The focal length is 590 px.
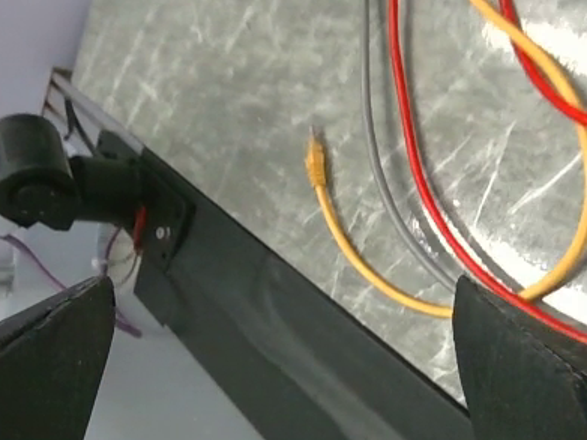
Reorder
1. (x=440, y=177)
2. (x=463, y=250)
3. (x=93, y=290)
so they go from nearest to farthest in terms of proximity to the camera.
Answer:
(x=93, y=290) → (x=463, y=250) → (x=440, y=177)

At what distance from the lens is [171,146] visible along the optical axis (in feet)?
1.819

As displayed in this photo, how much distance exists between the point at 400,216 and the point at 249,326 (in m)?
0.162

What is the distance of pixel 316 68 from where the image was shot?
1.379ft

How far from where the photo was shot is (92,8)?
710mm

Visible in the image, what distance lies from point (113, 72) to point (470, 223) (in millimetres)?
475

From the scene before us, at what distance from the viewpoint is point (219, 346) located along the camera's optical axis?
471 millimetres

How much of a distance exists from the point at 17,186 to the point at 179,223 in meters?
0.132

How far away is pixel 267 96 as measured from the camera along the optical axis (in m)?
0.457

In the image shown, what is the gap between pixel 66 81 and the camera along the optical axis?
2.466ft

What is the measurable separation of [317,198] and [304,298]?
0.069 m

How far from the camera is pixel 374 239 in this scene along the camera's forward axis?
0.370 m

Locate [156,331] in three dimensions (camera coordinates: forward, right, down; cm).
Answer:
(54.0, -12.4, 10.1)

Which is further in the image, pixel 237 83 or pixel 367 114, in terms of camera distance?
pixel 237 83

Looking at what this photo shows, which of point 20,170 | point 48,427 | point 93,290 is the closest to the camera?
point 48,427

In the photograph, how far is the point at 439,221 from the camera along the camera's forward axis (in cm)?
32.4

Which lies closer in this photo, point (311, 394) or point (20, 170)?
point (311, 394)

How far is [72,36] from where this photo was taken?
77.3cm

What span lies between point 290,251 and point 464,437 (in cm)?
17.3

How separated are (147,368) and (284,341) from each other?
189mm

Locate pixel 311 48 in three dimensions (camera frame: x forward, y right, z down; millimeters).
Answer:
(426, 13, -123)

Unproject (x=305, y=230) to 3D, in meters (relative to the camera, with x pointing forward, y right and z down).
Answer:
(0.416, 0.008, 0.007)

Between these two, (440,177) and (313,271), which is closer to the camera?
(440,177)
